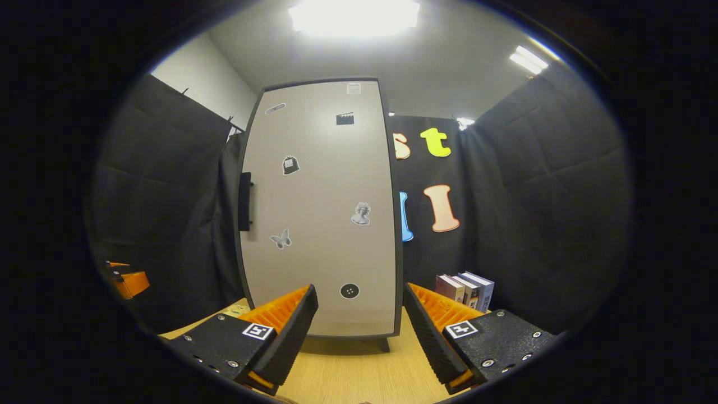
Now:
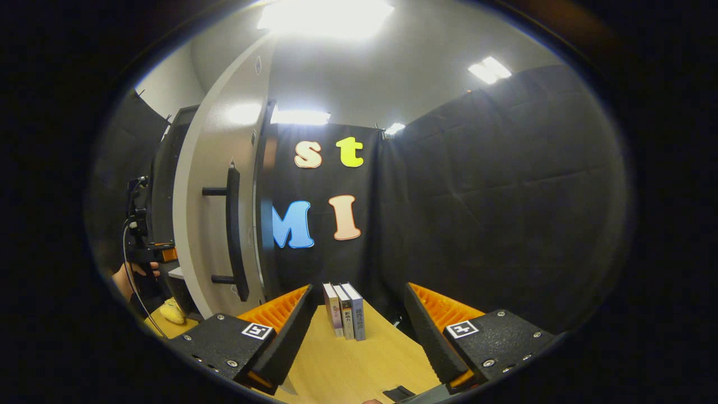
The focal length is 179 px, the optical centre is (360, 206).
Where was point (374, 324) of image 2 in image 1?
hidden
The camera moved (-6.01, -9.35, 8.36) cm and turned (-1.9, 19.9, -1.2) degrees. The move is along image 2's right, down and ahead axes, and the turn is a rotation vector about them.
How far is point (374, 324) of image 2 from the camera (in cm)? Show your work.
Match in image 1: hidden, so can't triangulate
Depth ≈ 62.0 cm
